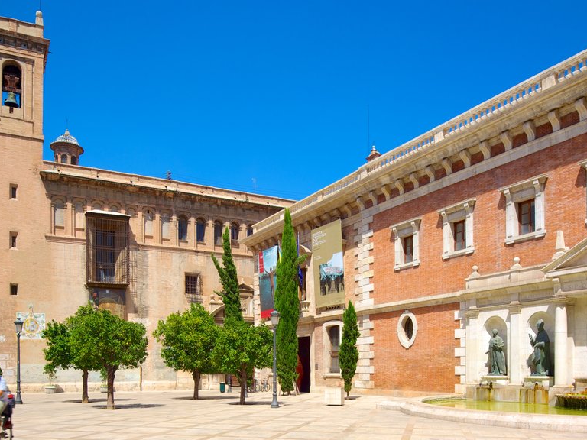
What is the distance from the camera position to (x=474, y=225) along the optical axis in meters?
26.0

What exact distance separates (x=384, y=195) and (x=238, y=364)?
32.2 ft

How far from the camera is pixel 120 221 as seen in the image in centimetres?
5189

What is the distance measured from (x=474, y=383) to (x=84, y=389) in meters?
21.4

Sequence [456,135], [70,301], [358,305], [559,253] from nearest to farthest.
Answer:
[559,253] → [456,135] → [358,305] → [70,301]

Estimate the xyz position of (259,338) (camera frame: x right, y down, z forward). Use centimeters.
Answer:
(-150, 523, 3119)

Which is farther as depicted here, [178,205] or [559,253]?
[178,205]

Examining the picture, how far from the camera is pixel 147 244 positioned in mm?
52945

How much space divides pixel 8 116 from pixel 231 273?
19509 millimetres

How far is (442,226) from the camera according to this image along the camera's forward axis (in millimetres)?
27741

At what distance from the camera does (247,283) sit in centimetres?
5667

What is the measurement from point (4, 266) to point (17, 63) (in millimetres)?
14573

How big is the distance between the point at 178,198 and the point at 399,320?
29.4 metres

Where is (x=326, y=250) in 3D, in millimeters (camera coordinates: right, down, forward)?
(1664, 1551, 35527)

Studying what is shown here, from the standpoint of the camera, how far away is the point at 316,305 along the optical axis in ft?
117

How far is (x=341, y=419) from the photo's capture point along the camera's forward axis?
19.5 meters

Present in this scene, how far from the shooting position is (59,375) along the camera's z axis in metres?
47.9

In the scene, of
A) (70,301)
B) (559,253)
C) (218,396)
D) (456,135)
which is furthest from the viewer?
(70,301)

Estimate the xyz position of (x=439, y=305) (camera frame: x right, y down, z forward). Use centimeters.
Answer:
(561, 327, 2727)

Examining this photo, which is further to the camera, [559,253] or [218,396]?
[218,396]

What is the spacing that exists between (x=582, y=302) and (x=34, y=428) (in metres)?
15.7

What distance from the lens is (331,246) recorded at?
115 feet

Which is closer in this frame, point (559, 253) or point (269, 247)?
point (559, 253)
